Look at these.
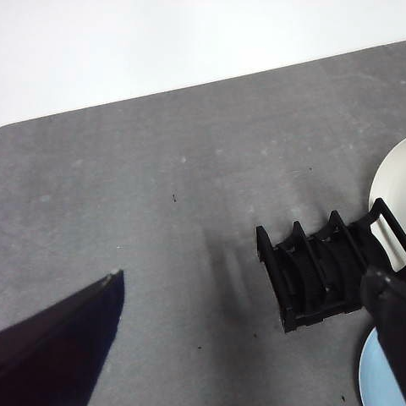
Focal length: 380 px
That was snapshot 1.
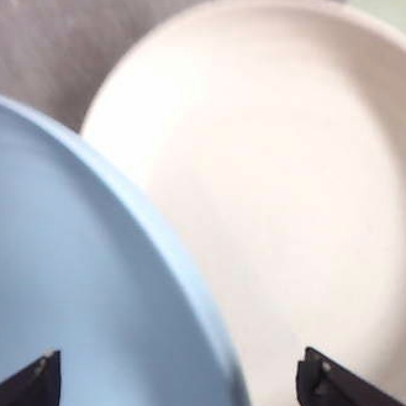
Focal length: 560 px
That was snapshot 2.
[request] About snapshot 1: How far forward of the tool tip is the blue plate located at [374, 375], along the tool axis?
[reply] Around 24.3 centimetres forward.
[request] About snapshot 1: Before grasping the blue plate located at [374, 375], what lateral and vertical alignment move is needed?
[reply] It needs 15.4 centimetres right and 28.1 centimetres down.
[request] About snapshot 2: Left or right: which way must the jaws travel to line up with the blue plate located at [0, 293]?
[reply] Should be left.
